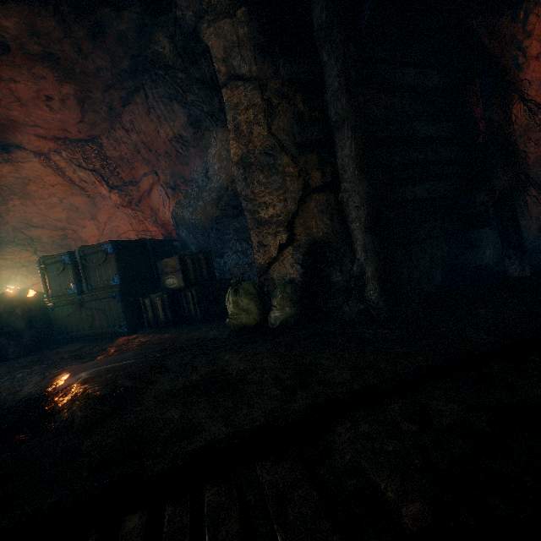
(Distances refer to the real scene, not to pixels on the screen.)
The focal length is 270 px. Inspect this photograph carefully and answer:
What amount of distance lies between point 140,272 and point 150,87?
391 cm

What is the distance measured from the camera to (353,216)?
2.94 metres

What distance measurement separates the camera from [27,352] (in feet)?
16.6

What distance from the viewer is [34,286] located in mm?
8336

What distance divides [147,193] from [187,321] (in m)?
5.03

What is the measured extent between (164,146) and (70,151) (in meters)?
2.64

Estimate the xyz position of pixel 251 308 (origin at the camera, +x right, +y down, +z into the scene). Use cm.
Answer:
(-24, 48, 346)

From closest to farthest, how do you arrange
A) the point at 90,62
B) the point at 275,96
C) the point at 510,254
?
the point at 275,96
the point at 510,254
the point at 90,62

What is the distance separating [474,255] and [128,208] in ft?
28.6

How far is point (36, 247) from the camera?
8859mm

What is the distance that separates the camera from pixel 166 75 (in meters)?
5.12

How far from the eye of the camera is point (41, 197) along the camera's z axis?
816 cm

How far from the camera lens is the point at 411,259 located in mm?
3828

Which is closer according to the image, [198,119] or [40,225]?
[198,119]

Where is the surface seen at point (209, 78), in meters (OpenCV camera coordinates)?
(-1.07, -3.35, 4.71)

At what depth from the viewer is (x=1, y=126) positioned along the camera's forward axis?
6480mm

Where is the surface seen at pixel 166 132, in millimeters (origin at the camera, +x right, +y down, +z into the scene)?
(-2505, -3343, 6543)

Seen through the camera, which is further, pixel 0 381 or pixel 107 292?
pixel 107 292

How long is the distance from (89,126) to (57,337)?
16.1ft

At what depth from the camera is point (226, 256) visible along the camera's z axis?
7.02 metres

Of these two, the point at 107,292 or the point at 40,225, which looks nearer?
the point at 107,292

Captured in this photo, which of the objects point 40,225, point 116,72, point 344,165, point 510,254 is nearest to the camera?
point 344,165

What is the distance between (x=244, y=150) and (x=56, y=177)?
7.47m
